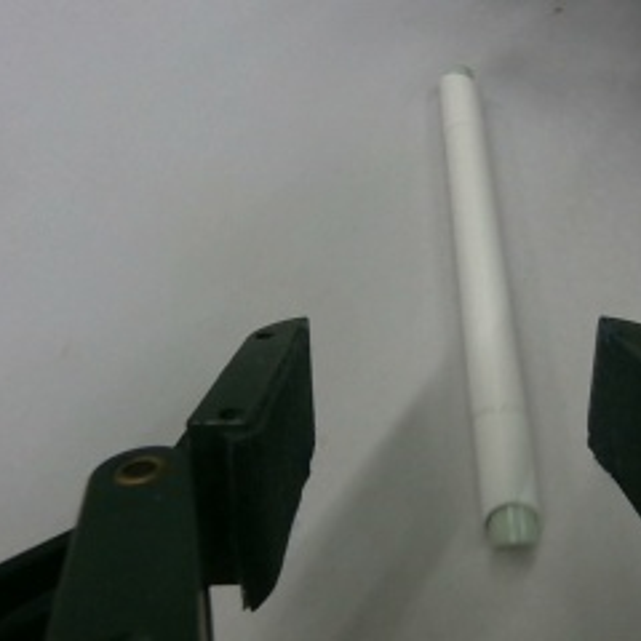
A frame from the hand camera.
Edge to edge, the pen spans 0.013 metres.
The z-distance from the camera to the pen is 0.152 metres.
